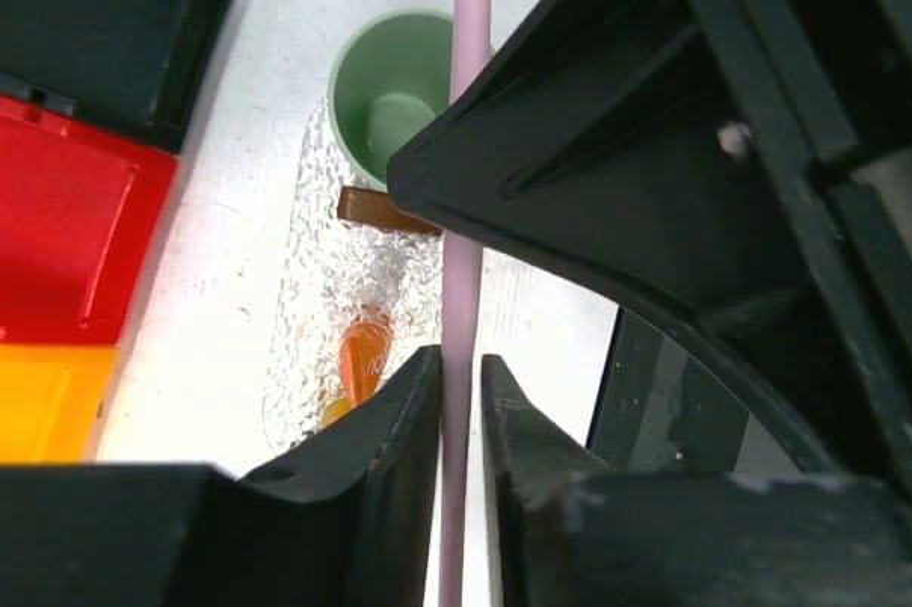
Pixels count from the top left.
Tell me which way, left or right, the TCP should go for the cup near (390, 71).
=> Left
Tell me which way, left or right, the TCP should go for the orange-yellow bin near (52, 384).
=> Left
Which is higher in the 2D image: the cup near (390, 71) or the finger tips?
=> The cup near (390, 71)
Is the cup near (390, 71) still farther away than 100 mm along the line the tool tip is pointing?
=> Yes
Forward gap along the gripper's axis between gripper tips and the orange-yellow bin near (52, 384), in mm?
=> 92 mm
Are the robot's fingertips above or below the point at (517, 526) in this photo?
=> Above
